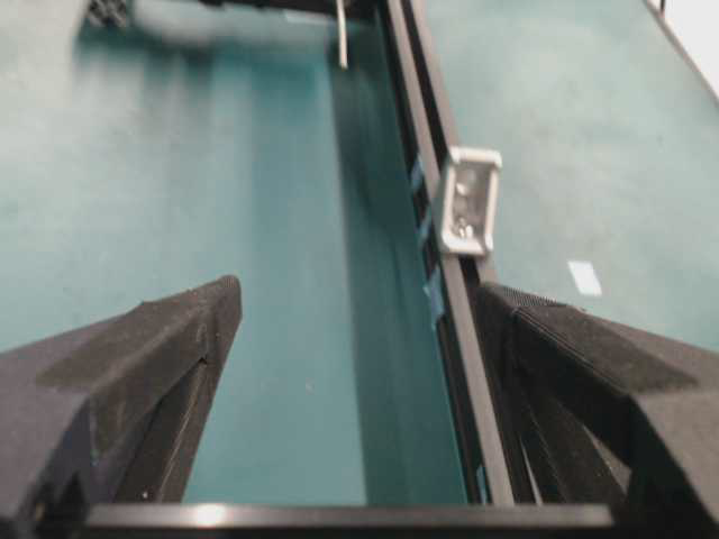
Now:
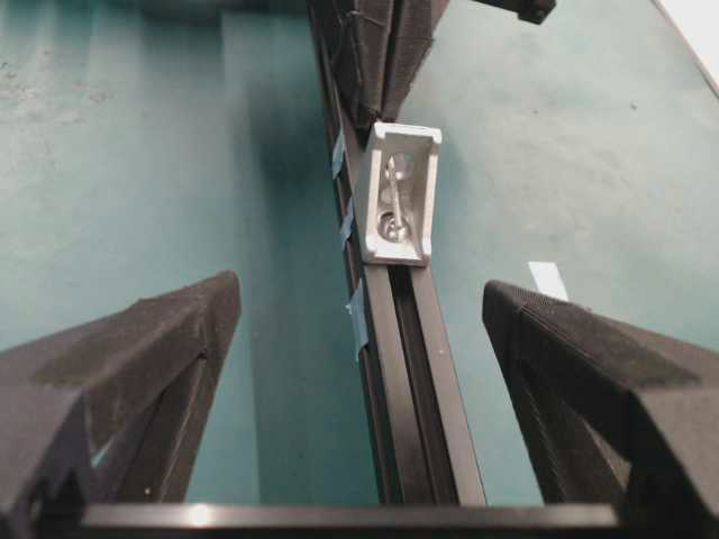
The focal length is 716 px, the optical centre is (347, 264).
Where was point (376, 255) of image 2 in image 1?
[450, 248]
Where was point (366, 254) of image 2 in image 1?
[442, 246]
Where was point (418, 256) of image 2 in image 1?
[481, 249]
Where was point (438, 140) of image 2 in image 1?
[499, 164]
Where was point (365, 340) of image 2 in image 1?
[442, 314]
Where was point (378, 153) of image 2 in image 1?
[452, 172]
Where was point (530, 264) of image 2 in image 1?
[569, 263]
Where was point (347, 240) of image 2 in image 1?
[425, 237]
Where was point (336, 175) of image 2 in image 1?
[414, 189]
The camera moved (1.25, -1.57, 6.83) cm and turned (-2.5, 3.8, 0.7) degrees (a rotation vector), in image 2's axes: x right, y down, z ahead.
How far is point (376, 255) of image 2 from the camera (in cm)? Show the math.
In image 1: (450, 248)
Lens distortion: small
Corrected for the turn = (450, 248) rotated by (2.5, -3.8, -0.7) degrees = (402, 216)
Parallax in y = 216 - 255 = -39 px
Pixels from centre = 216 - 264 = -48 px
Depth = (focal length × move down - pixels from centre × move ahead) / parallax = (716 × (-1.57) - (-48) × 6.83) / (-39) = (-1124.12 - (-327.84)) / (-39) = -796.28 / (-39) = 20.4 cm
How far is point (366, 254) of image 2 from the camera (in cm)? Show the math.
In image 1: (442, 246)
Lens distortion: small
Corrected for the turn = (442, 246) rotated by (2.5, -3.8, -0.7) degrees = (394, 214)
Parallax in y = 214 - 254 = -40 px
Pixels from centre = 214 - 264 = -50 px
Depth = (focal length × move down - pixels from centre × move ahead) / parallax = (716 × (-1.57) - (-50) × 6.83) / (-40) = (-1124.12 - (-341.5)) / (-40) = -782.62 / (-40) = 19.6 cm
